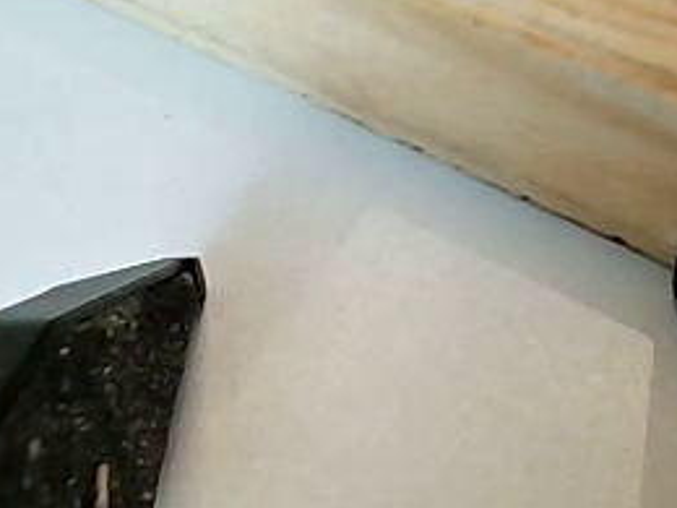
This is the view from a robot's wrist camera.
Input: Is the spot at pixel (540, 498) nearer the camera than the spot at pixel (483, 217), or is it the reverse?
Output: spot at pixel (540, 498)
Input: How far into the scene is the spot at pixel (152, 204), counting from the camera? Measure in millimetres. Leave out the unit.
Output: 114
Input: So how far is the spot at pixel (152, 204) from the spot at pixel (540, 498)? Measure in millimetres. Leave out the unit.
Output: 66
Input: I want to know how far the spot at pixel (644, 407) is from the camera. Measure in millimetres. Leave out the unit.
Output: 94
